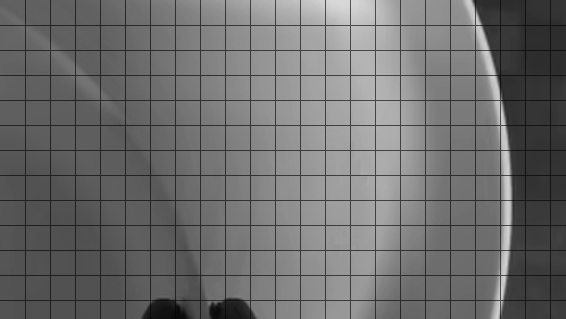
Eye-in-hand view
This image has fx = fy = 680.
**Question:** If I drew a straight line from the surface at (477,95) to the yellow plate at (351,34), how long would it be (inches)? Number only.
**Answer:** 1.1

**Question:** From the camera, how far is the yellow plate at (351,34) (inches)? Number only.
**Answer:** 5.5

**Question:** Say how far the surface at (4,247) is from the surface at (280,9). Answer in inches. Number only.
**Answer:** 2.8

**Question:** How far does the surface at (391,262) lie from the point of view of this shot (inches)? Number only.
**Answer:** 5.4

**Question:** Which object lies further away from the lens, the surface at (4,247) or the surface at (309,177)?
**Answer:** surface at (309,177)

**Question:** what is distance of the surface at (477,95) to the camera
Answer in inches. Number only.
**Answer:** 5.2

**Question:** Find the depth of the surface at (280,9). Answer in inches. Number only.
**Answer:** 5.5

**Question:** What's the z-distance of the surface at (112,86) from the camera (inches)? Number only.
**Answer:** 5.3

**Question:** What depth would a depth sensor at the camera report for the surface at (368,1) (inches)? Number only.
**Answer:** 5.5

